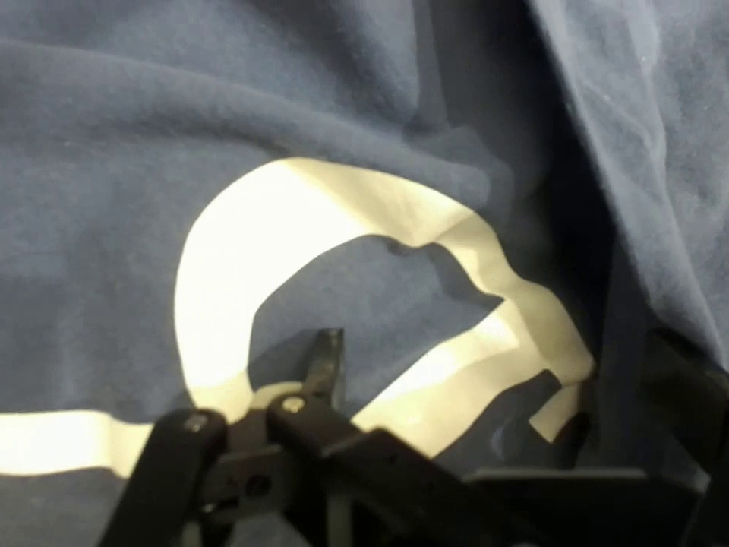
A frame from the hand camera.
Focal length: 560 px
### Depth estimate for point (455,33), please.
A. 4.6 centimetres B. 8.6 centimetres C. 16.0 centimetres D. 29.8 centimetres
C.

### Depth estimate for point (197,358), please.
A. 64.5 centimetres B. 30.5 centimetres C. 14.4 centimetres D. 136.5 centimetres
C.

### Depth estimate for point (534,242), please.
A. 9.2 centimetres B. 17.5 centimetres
B.

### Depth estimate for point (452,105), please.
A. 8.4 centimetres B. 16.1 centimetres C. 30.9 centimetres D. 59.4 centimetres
B.

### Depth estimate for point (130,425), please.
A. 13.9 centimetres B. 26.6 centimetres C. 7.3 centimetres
A.

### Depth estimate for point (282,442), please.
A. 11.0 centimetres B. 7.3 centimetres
A.

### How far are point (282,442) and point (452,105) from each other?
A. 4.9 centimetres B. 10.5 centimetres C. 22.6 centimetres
B.

